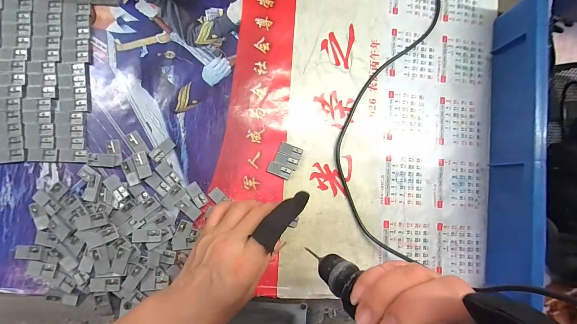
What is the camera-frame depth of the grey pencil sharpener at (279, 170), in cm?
31.9
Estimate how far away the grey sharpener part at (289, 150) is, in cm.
32.3
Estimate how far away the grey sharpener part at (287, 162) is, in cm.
32.1
